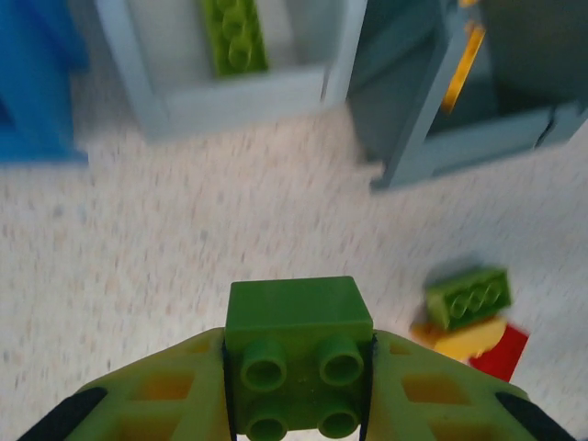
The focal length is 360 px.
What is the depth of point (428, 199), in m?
0.28
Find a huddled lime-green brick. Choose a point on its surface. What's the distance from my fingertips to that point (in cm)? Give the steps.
Where the fingertips would meet: at (298, 351), depth ≈ 9.3 cm
Huddled lime-green brick: at (299, 335), depth ≈ 7.7 cm
Forward = object depth - fingertip depth = 7.7 - 9.3 = -1.6 cm
Right of the fingertips ≈ 0.0 cm
Down from the fingertips ≈ -0.9 cm
Total distance = √(forward² + right² + down²) = √((-1.6)² + 0.0² + (-0.9)²) = 1.8 cm
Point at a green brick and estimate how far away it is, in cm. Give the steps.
Position in the image: (233, 28)
Edges: (209, 40), (261, 30)
Apparent size = √((261 - 209)² + (40 - 30)²) = 53 px
Actual size ≈ 3.1 cm
Distance from the camera = focal length · actual size / apparent size = 360 · 3.1 / 53 = 21.1 cm
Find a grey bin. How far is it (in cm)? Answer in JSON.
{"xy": [521, 103], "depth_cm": 27.4}
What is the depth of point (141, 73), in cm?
16.1
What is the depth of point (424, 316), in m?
0.28
